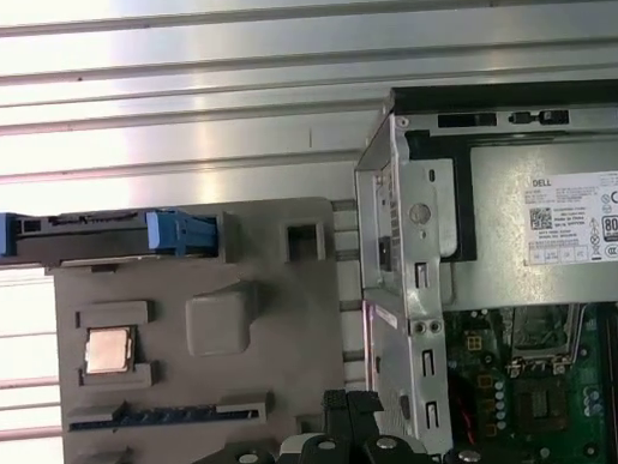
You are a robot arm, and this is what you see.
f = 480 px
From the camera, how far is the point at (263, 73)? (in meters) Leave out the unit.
0.385

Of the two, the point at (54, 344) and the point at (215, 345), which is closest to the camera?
point at (215, 345)

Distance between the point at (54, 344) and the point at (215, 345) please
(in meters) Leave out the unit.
0.214

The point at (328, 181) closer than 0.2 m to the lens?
Nope

